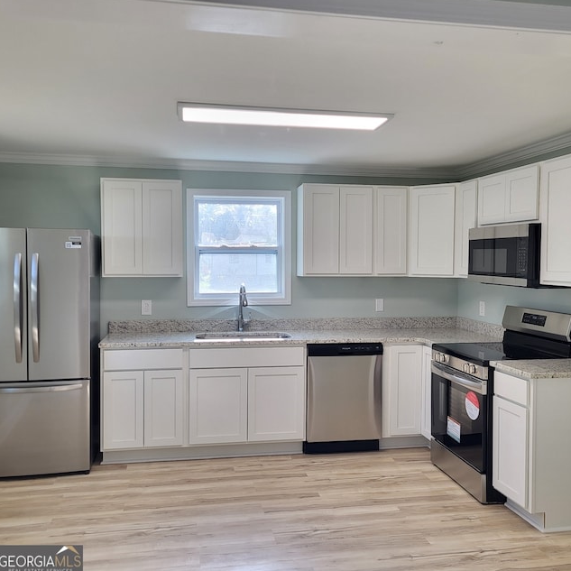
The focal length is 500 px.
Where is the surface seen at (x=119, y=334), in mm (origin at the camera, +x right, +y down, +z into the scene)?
(-1402, 412, 4248)

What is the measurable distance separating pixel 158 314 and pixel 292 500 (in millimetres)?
1970

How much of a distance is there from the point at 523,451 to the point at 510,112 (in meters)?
1.93

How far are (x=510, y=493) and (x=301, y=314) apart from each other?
2.21 metres

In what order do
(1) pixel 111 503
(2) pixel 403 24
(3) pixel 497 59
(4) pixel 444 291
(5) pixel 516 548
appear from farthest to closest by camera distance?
(4) pixel 444 291, (1) pixel 111 503, (5) pixel 516 548, (3) pixel 497 59, (2) pixel 403 24

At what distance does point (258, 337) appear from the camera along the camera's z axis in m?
4.27

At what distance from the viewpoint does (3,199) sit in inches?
162

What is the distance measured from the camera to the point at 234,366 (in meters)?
3.90

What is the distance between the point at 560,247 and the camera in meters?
3.00

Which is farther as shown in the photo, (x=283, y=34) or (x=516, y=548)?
(x=516, y=548)

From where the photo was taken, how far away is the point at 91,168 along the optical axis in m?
4.20

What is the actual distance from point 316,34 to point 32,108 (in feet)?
6.50

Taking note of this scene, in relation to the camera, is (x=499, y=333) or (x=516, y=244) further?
(x=499, y=333)

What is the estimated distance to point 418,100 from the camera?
2.64 meters

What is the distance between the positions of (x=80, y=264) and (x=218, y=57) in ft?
6.83

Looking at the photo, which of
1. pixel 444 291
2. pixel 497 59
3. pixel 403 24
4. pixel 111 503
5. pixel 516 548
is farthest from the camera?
pixel 444 291

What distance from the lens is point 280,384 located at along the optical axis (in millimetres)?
3956

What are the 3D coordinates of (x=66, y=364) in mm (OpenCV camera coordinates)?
(-1566, 567, 3594)

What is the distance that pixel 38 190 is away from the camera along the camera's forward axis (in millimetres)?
4146

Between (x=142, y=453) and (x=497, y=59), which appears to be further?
(x=142, y=453)

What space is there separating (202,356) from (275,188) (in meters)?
1.64

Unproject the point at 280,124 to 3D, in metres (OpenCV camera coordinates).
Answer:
(-0.03, -0.95, 2.95)

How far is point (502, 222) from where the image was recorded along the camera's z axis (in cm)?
354
